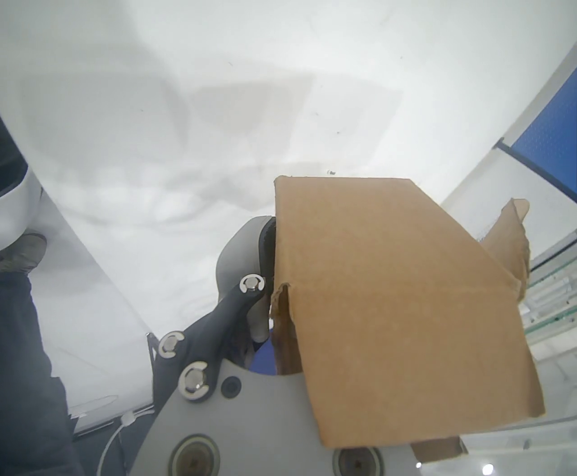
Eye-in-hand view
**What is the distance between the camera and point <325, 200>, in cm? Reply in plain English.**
The camera is separated from point <325, 200> by 10.6 cm.

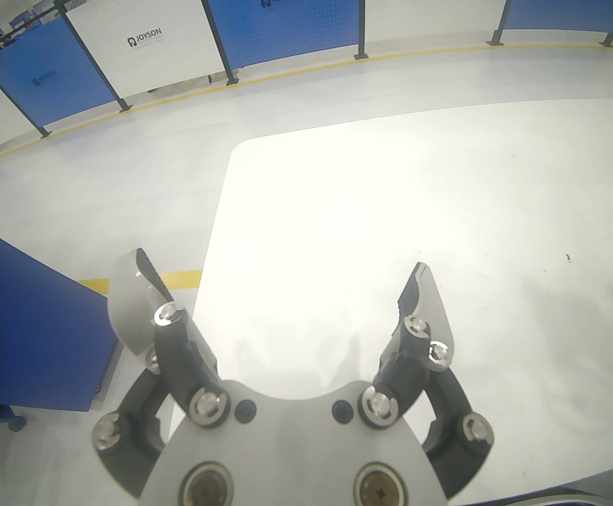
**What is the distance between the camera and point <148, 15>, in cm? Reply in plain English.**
The camera is separated from point <148, 15> by 211.0 cm.

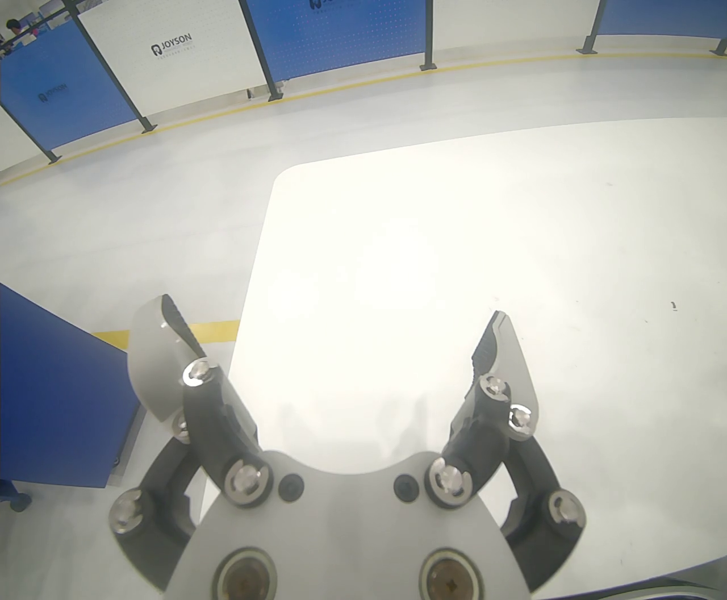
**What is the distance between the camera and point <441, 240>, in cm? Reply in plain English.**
The camera is separated from point <441, 240> by 35.9 cm.

